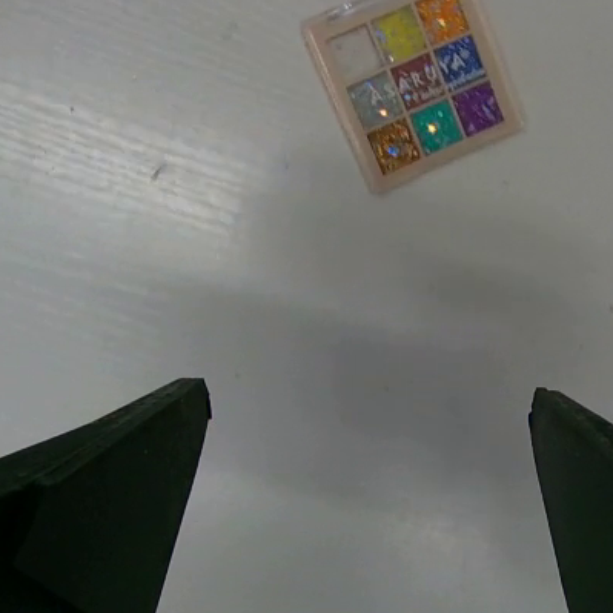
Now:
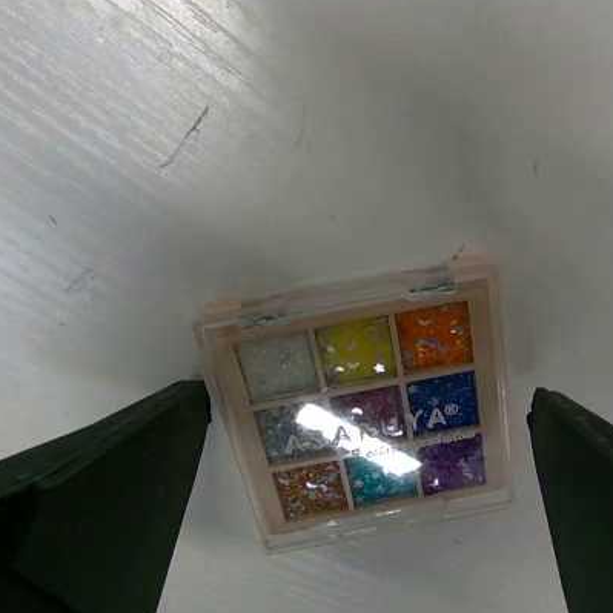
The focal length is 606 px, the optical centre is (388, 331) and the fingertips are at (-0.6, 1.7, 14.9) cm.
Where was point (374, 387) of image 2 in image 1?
[415, 57]
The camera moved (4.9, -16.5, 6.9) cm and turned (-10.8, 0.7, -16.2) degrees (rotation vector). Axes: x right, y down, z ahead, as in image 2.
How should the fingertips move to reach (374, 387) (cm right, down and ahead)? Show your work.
Same point in image 1: (415, 57)
Lens distortion: small
Corrected for the turn = (415, 57) rotated by (10.8, -0.7, 16.2) degrees = (511, -73)
Shift in y = -73 - 387 = -460 px
Pixels from centre = -73 - 331 = -404 px
Depth = (focal length * move down - pixels from centre * move ahead) / shift = (606 * (-16.5) - (-404) * 6.9) / (-460) = (-9999 - (-2787.6)) / (-460) = -7211.4 / (-460) = 15.7 cm
Right of the camera = (x - centre x) * depth / focal length = (374 - 388) * 15.7 / 606 = -0.4 cm
Down from the camera = (y - centre y) * depth / focal length = (387 - 331) * 15.7 / 606 = 1.5 cm
From the fingertips = (right, down, depth) - fingertips = (-0.4, 1.5, 15.7) - (-0.6, 1.7, 14.9) = (0.2, -0.2, 0.8) cm
Is that point where the fingertips would close? maybe
